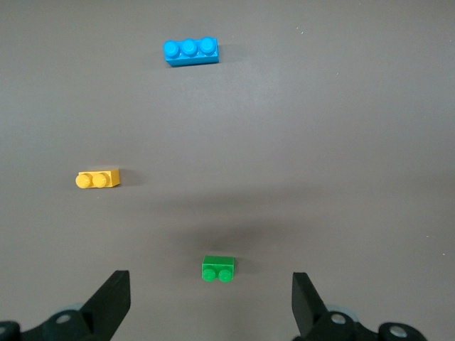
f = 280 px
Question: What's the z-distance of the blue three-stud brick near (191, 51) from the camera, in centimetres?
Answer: 47 centimetres

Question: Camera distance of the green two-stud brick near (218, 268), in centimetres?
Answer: 54 centimetres

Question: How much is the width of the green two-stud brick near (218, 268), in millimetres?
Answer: 63 millimetres

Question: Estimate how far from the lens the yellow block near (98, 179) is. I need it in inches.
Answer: 20 inches

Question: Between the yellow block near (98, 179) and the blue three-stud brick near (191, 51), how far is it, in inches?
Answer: 11 inches

